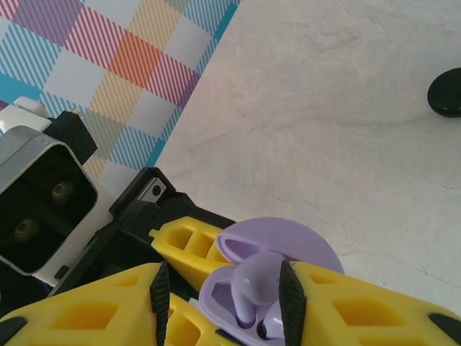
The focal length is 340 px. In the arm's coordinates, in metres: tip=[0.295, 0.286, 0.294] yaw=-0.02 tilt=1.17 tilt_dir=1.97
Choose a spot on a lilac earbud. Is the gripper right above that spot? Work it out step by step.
Lilac earbud: at (253, 284)
Where the gripper would land: (255, 285)
Gap right in the image ≈ -0.001 m
Gap up in the image ≈ 0.000 m
Image right, in the arm's axes = (cos(yaw), sin(yaw)) = (cos(-0.02), sin(-0.02)) = (1.000, -0.020)
Image up, in the arm's axes = (-sin(yaw), cos(yaw)) = (0.020, 1.000)
Move = gap right · image right + gap up · image up = -0.001 · (1.000, -0.020) + 0.000 · (0.020, 1.000) = (-0.001, 0.000) m
New position = tip + move = (0.295, 0.286) + (-0.001, 0.000) = (0.294, 0.286) m
Length of the move = √((-0.001)² + 0.000²) = 0.001 m
Lined up (within 0.02 m)? 0.001 < 0.02, so yes
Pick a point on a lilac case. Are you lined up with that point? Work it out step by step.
Lilac case: at (248, 237)
Where the gripper would land: (255, 285)
Gap right in the image ≈ -0.005 m
Gap up in the image ≈ 0.017 m
Image right, in the arm's axes = (cos(yaw), sin(yaw)) = (cos(-0.02), sin(-0.02)) = (1.000, -0.020)
Image up, in the arm's axes = (-sin(yaw), cos(yaw)) = (0.020, 1.000)
Move = gap right · image right + gap up · image up = -0.005 · (1.000, -0.020) + 0.017 · (0.020, 1.000) = (-0.005, 0.017) m
New position = tip + move = (0.295, 0.286) + (-0.005, 0.017) = (0.290, 0.303) m
Length of the move = √((-0.005)² + 0.017²) = 0.018 m
Lined up (within 0.02 m)? 0.018 < 0.02, so yes
